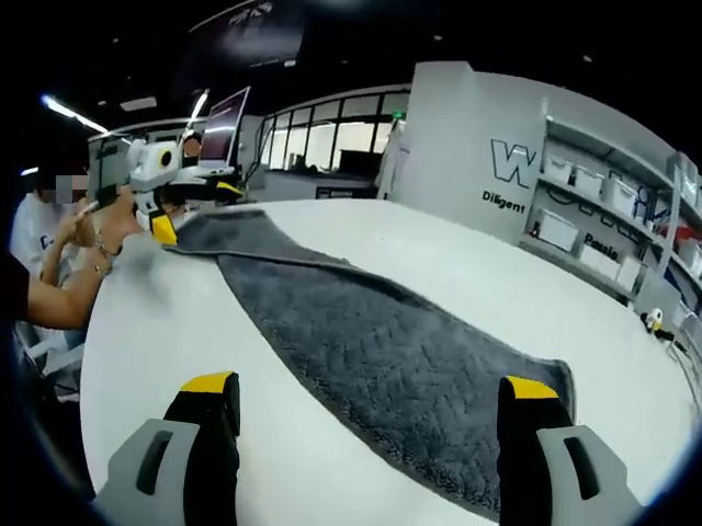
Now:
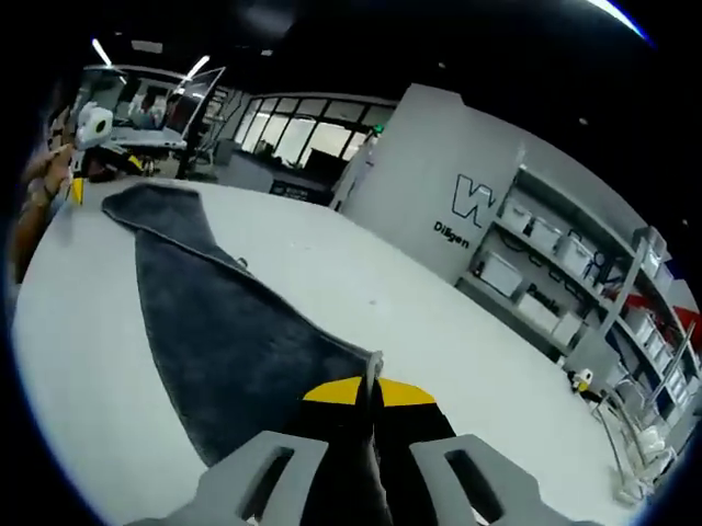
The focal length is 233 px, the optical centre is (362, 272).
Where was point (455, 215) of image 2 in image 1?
[500, 180]
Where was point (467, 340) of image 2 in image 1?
[555, 296]
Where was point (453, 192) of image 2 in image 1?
[491, 158]
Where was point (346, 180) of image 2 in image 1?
[386, 171]
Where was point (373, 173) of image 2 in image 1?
[411, 159]
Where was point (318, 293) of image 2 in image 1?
[424, 276]
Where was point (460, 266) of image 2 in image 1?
[517, 230]
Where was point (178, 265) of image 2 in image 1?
[283, 279]
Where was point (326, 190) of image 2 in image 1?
[369, 185]
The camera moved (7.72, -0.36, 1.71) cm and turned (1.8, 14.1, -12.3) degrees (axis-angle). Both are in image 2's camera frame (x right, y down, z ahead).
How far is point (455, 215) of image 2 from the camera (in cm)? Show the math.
In image 1: (500, 180)
Lens distortion: too large to triangulate
Depth ≈ 243.0 cm
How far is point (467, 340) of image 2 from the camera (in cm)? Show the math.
In image 1: (555, 296)
Lens distortion: too large to triangulate
Depth ≈ 49.5 cm
